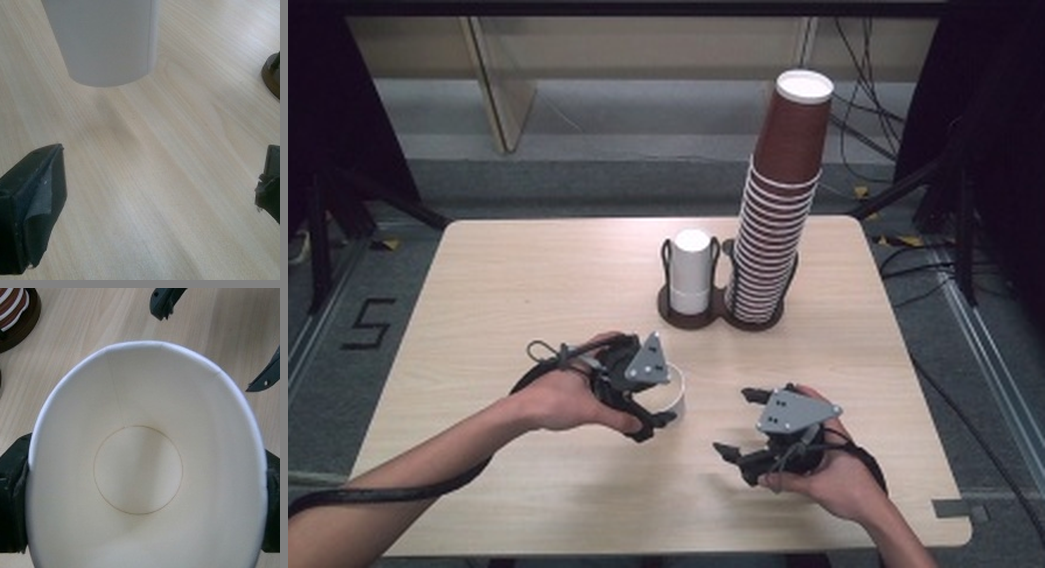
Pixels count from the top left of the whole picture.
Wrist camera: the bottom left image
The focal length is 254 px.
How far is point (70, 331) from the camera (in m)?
0.270
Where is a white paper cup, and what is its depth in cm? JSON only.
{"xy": [148, 463], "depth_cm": 11.5}
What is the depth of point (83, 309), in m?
0.276
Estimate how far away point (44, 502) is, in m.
0.079
